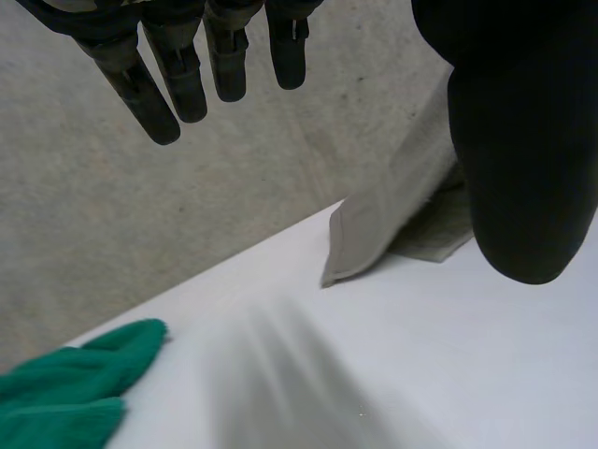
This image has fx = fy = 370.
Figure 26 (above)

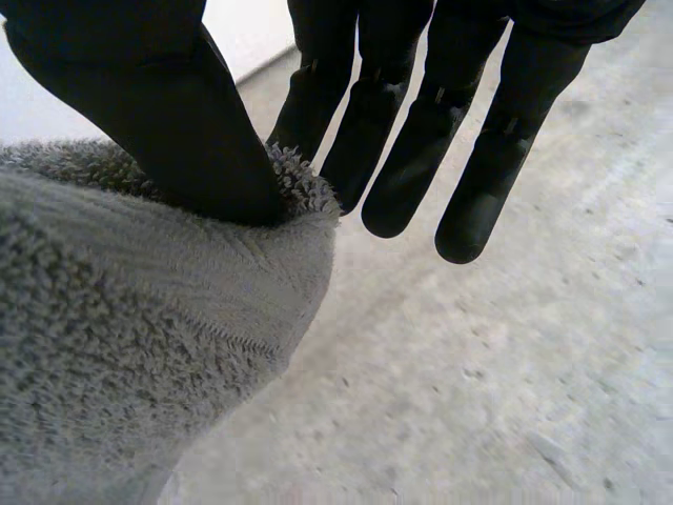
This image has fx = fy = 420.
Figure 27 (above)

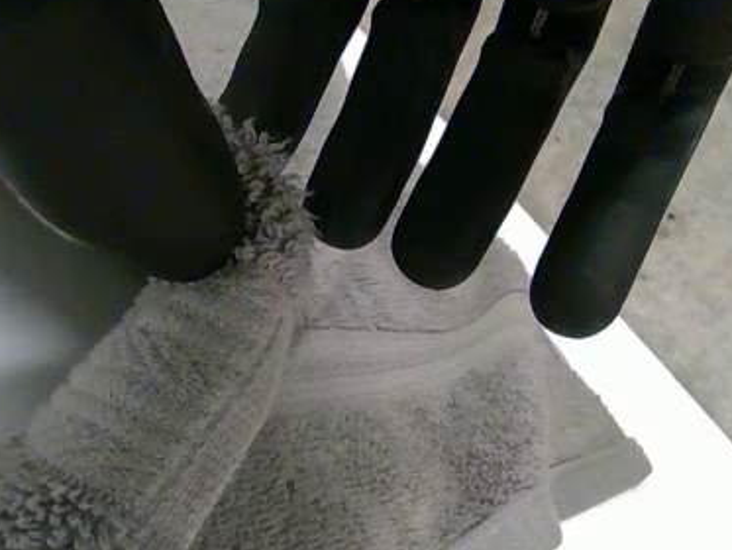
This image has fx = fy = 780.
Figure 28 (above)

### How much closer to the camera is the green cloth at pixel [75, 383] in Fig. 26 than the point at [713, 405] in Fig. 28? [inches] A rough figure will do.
10 in.

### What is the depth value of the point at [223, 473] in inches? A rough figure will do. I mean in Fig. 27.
22 in.

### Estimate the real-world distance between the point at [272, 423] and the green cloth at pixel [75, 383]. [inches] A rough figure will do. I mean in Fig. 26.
8 in.

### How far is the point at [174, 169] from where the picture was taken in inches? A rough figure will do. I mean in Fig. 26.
21 in.

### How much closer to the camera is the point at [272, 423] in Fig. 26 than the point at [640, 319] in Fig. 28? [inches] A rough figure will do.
14 in.

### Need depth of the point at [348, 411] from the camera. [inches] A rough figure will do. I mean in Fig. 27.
22 in.

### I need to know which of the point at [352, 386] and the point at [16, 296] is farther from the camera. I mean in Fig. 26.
The point at [16, 296].

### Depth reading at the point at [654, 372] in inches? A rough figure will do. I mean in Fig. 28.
22 in.

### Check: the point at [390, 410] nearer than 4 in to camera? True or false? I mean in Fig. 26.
False.

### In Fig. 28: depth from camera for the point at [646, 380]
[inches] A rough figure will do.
22 in.

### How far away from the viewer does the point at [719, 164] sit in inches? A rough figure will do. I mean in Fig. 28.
22 in.

